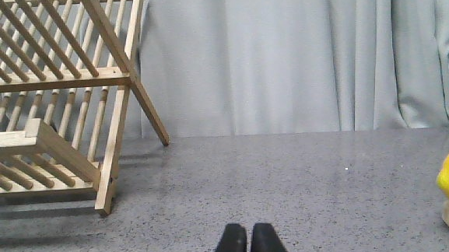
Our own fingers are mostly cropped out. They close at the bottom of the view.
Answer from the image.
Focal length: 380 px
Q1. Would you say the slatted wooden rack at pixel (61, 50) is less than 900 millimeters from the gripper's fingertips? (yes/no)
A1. Yes.

